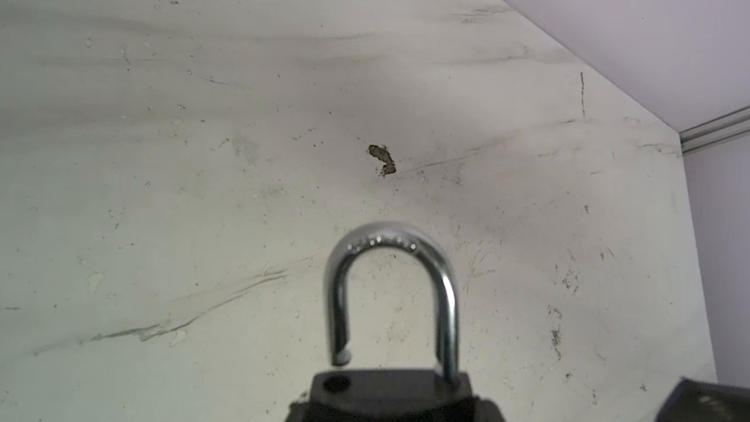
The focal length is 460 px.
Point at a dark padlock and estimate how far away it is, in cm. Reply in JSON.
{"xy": [387, 419], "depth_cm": 8.4}
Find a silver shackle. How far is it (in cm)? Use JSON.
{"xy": [378, 235], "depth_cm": 8.6}
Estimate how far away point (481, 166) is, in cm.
48.0
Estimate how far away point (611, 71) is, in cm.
70.8
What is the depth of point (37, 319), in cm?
24.4
